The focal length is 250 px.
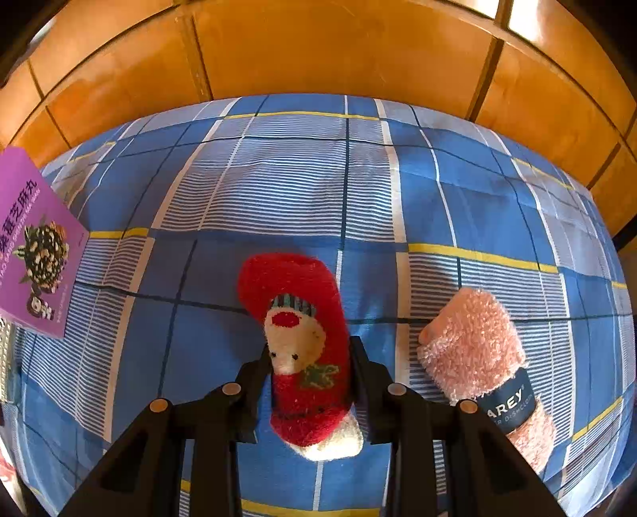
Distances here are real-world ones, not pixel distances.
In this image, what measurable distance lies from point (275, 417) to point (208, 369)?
50 millimetres

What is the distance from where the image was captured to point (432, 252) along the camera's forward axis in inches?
5.70

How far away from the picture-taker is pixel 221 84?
0.242 metres

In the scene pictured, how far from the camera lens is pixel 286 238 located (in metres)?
0.149

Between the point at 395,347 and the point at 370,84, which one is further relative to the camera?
the point at 370,84

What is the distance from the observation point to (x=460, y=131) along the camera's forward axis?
212 millimetres

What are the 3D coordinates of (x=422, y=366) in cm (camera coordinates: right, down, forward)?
(5.6, 4.5, 11.1)

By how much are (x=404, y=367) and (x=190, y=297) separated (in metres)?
0.128

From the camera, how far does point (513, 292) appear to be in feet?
0.437

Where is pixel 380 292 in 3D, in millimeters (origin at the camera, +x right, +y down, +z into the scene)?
(38, 8, 134)

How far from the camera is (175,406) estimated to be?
2.62 inches

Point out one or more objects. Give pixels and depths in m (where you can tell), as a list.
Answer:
- red sock (302, 337): 0.096 m
- dark blue paper band (507, 402)
- purple box (31, 247)
- pink fluffy sock roll (477, 358): 0.087 m

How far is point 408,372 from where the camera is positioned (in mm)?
116

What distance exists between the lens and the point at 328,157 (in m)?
0.181

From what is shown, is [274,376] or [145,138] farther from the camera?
[145,138]

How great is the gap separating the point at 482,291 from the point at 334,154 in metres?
0.150

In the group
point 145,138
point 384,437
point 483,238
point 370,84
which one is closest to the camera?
point 384,437

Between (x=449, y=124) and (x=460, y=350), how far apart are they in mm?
266
